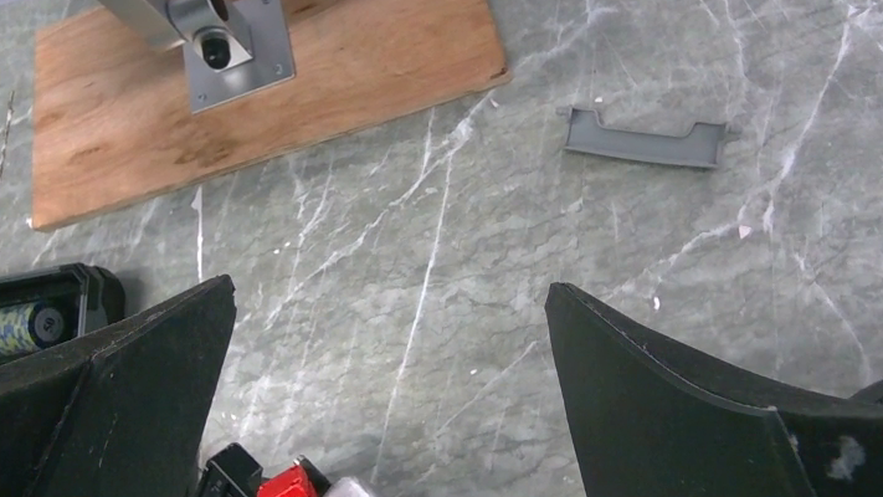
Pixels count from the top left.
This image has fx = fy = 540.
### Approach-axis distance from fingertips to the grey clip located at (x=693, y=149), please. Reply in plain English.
Roughly 19.8 cm.

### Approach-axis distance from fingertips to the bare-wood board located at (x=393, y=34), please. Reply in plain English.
Roughly 32.6 cm.

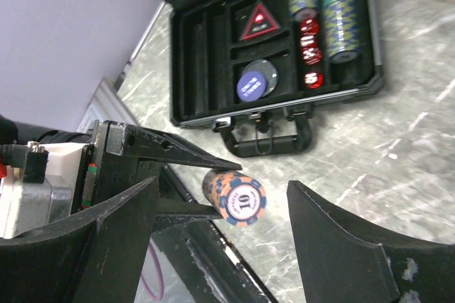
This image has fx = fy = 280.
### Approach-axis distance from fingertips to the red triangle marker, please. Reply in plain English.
Roughly 34.1 cm.

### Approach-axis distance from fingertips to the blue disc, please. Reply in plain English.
Roughly 26.9 cm.

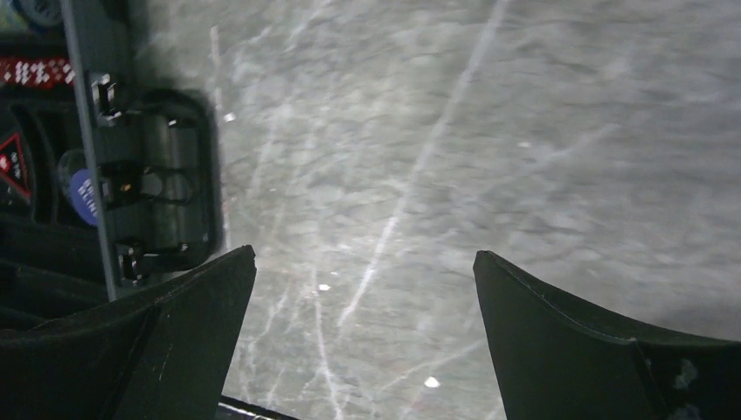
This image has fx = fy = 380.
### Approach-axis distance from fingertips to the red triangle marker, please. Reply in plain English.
Roughly 15.7 cm.

